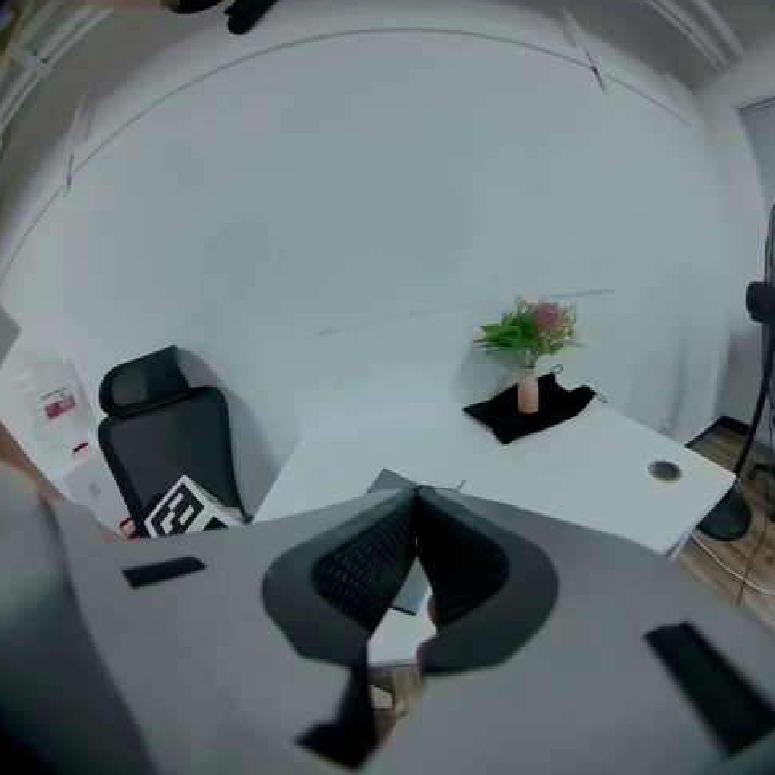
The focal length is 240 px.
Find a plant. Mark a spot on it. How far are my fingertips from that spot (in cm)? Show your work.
Where the fingertips would meet: pixel (404, 482), depth ≈ 10.7 cm
Plant: pixel (530, 331), depth ≈ 57.6 cm
Forward = object depth - fingertip depth = 57.6 - 10.7 = 46.9 cm
Right of the fingertips ≈ 28.5 cm
Down from the fingertips ≈ -14.7 cm
Straight-line distance = sqrt(forward^2 + right^2 + down^2) = sqrt(46.9^2 + 28.5^2 + (-14.7)^2) = 56.8 cm
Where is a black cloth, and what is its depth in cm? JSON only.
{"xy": [559, 405], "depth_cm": 63.0}
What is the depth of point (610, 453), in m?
0.406
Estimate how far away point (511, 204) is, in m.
0.617
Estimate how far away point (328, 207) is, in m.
0.556
